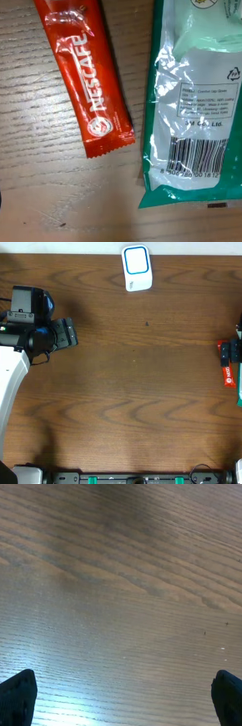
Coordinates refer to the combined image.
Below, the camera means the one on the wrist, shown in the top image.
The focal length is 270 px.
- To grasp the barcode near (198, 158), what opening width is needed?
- About 3.6 cm, judging by the image.
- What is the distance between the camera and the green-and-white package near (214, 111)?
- 16.1 cm or so.
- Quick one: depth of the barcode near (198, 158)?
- Depth: 17.6 cm.
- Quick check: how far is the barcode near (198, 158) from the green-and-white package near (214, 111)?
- My estimate is 3.6 cm.
